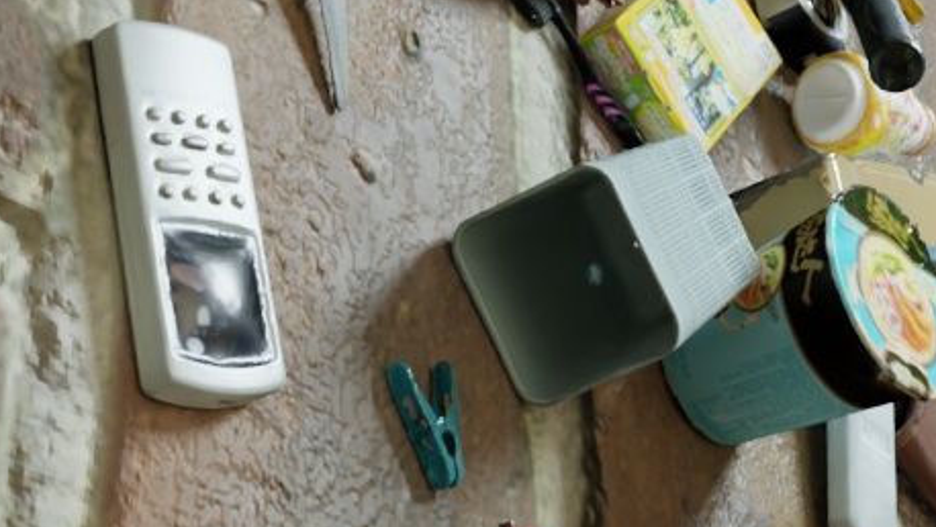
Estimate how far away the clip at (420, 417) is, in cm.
76.5
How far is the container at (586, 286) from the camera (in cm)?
85.5
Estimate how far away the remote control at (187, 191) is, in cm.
70.2
